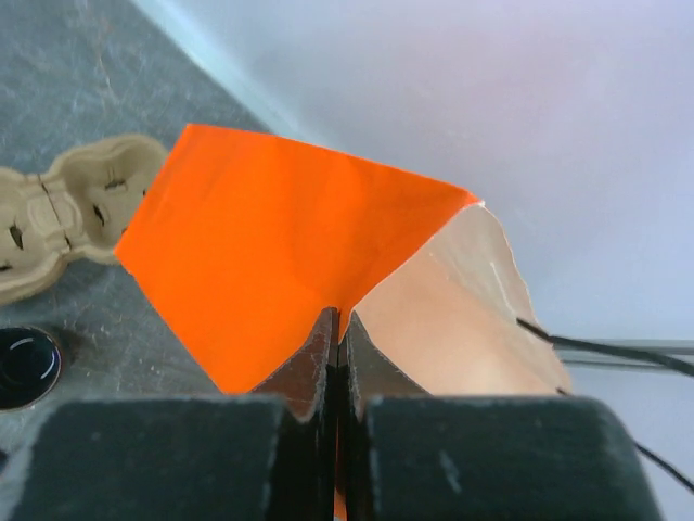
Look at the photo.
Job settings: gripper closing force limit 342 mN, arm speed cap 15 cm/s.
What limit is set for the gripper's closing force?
The closing force limit is 342 mN.
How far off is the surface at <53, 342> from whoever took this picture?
Looking through the camera, the surface at <53, 342> is about 32.0 centimetres away.
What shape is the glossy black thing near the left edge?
It looks round.
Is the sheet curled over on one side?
Yes, its right side curls over.
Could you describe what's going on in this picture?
A dark two-fingered gripper is holding a thin, flexible sheet that is bright on one face and pale where it curls over. Behind it is a grey, scuffed surface with a beige molded holder and a round dark object at the left, next to a pale smooth area on the right. A couple of dark cables come in from the right side.
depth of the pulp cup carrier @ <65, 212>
Along the camera's viewing axis, the pulp cup carrier @ <65, 212> is 34.5 centimetres out.
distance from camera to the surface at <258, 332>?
From the lens, the surface at <258, 332> is about 17.3 centimetres away.
